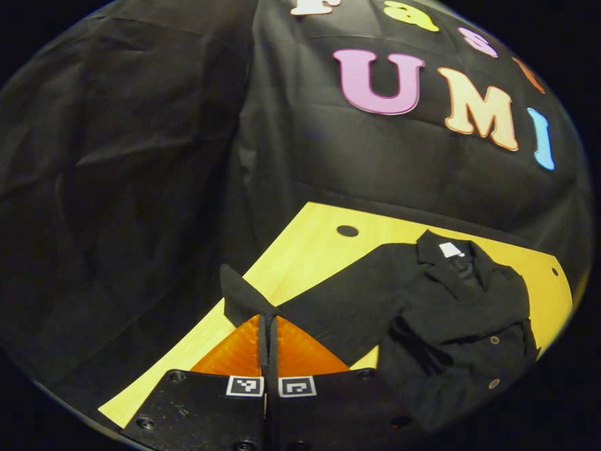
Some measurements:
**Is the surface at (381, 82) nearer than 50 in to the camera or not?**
yes

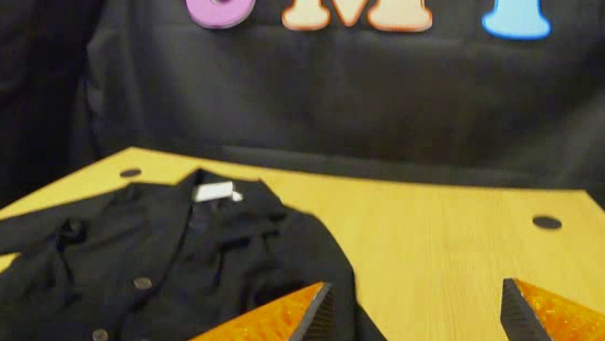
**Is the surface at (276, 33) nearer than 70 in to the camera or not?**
yes

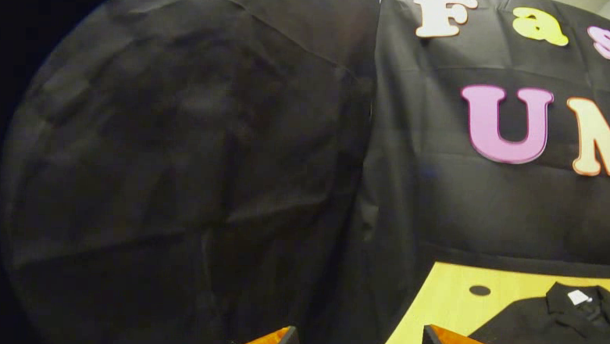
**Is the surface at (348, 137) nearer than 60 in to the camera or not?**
yes

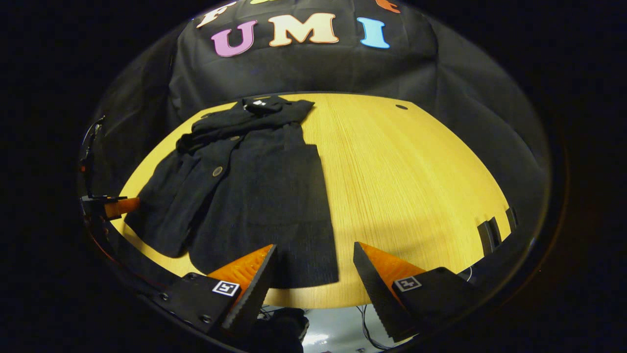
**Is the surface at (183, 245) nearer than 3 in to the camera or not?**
no

